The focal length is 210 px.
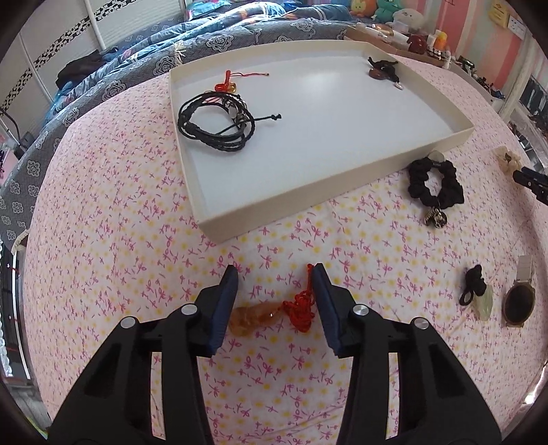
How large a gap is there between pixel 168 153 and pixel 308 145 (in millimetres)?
128

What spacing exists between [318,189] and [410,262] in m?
0.087

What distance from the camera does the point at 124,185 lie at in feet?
0.528

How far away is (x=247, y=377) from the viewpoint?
0.326 ft

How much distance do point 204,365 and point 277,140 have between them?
179 mm

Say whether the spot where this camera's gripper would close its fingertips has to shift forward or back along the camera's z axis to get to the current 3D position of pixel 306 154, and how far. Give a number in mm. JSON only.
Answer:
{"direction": "forward", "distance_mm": 37}

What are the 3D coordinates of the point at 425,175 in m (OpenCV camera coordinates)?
(0.126, -0.036, 0.140)

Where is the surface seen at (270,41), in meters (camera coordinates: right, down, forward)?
(-0.012, -0.541, 0.478)

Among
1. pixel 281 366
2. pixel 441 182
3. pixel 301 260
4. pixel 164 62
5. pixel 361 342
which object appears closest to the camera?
pixel 361 342

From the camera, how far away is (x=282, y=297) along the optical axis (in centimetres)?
12.1

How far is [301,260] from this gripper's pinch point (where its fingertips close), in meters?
0.020

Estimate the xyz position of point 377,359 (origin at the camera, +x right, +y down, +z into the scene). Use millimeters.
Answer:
(33, 45, 50)

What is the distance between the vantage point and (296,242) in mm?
136

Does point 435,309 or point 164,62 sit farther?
point 164,62

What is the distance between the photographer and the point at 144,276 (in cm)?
12.6

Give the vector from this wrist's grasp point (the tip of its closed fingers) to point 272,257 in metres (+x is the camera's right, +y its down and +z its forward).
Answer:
(-0.001, -0.010, 0.002)

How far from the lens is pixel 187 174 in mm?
130

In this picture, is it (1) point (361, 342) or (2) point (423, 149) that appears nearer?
(1) point (361, 342)

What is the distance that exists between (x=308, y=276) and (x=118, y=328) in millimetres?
107

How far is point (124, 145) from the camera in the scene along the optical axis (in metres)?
0.187

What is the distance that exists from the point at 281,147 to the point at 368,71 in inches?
9.19

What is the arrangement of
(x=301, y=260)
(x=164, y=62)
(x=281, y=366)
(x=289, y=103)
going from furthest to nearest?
(x=164, y=62), (x=289, y=103), (x=301, y=260), (x=281, y=366)

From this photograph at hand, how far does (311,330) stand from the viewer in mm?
112

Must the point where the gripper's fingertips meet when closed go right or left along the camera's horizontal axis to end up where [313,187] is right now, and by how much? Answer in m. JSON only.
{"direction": "right", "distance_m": 0.023}

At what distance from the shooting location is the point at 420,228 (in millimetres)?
137

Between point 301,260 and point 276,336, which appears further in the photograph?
point 301,260

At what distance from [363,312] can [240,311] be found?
7.3 cm
